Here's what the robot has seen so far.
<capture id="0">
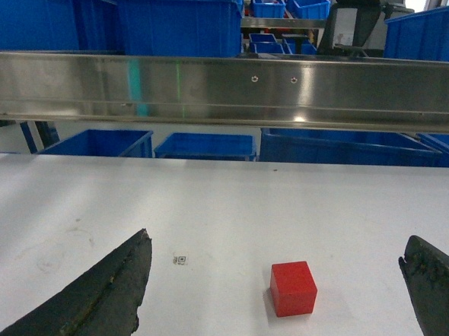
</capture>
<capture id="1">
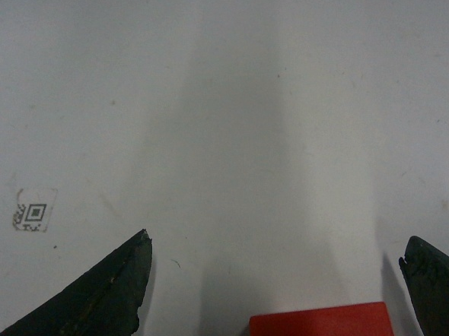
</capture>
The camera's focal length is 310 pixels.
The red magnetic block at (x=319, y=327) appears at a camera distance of 8.1 centimeters.
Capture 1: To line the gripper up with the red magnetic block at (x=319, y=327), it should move 1.0 centimeters to the right and 0.5 centimeters down.
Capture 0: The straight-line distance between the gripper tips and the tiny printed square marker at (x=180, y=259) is 27.2 centimeters.
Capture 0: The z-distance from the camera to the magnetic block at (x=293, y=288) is 27.5 centimeters.
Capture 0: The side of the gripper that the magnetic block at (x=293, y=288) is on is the right.
